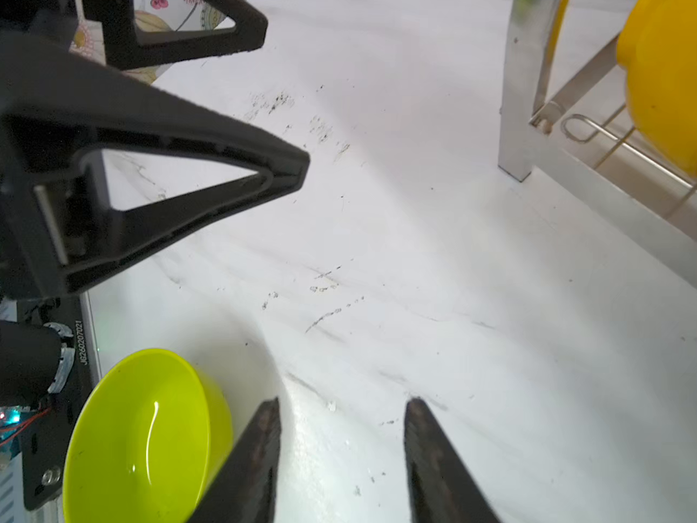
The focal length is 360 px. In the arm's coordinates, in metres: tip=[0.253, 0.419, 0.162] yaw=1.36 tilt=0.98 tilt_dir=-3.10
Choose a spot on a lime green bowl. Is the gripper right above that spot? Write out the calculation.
Lime green bowl: pixel (150, 444)
Going straight down, the gripper lands at: (418, 412)
Error right in the image ≈ -0.196 m
Error up in the image ≈ -0.019 m
Image right, in the arm's axes = (cos(yaw), sin(yaw)) = (cos(1.36), sin(1.36)) = (0.209, 0.978)
Image up, in the arm's axes = (-sin(yaw), cos(yaw)) = (-0.978, 0.209)
Move = error right × image right + error up × image up = -0.196 × (0.209, 0.978) + (-0.019) × (-0.978, 0.209) = (-0.022, -0.196) m
New position = tip + move = (0.253, 0.419) + (-0.022, -0.196) = (0.231, 0.223) m
Length of the move = √((-0.022)² + (-0.196)²) = 0.197 m
Lined up (within 0.02 m)? 0.197 ≥ 0.02, so no
